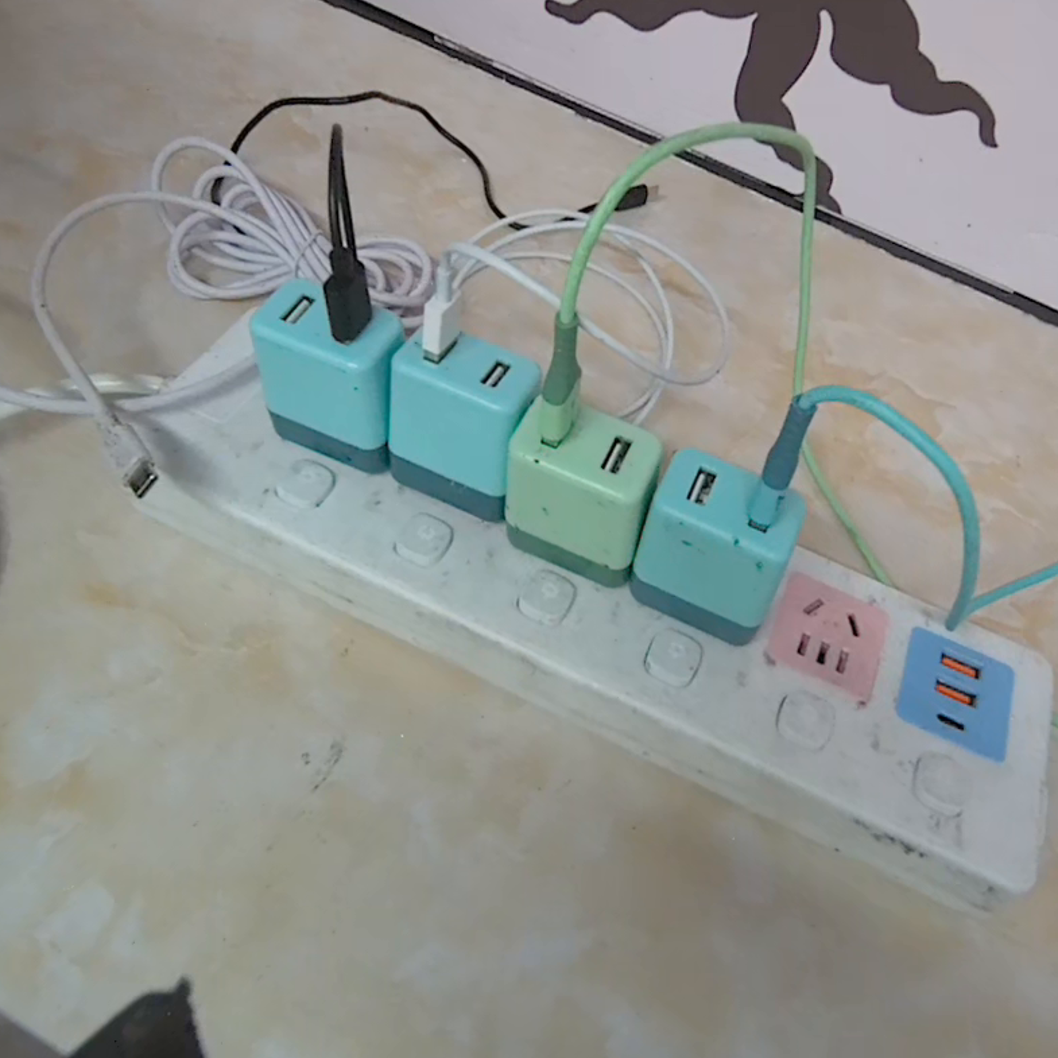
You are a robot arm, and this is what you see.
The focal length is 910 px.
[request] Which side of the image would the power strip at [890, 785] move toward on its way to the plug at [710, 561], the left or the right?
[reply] Left
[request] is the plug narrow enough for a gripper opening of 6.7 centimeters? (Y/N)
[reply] Y
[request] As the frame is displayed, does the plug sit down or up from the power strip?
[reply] Up
